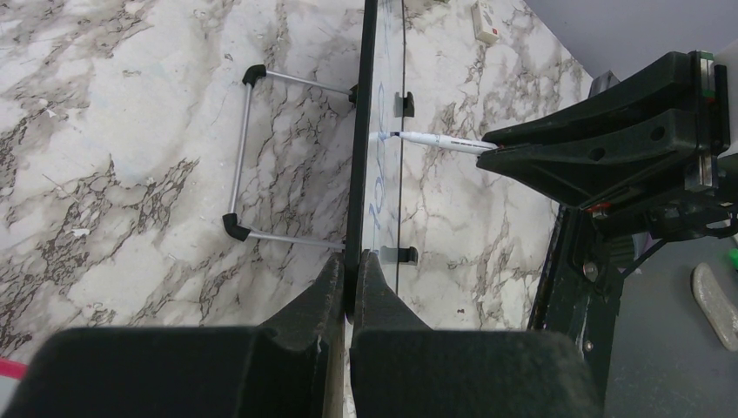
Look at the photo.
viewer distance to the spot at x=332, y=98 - 372 mm
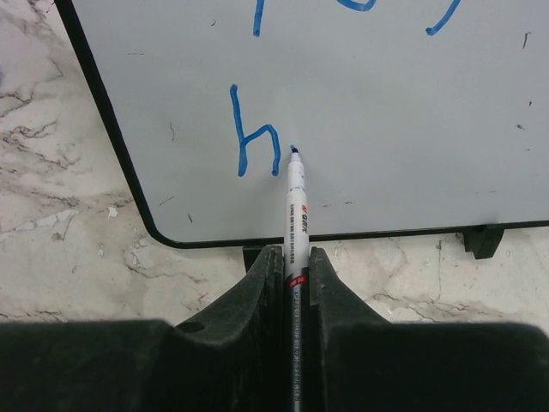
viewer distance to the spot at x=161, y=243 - 237 mm
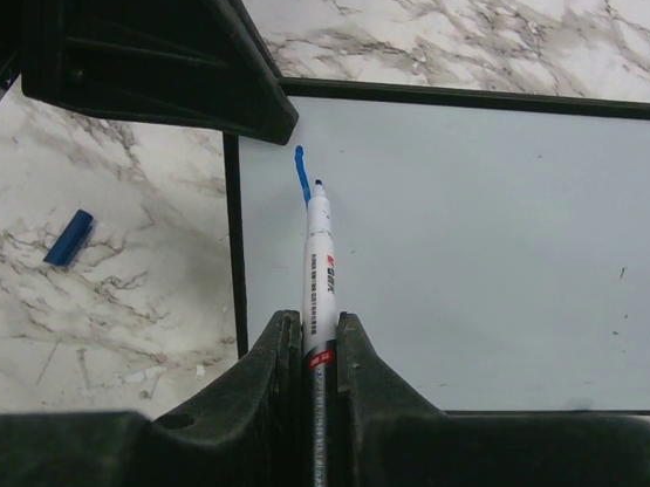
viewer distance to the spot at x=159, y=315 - 343 mm
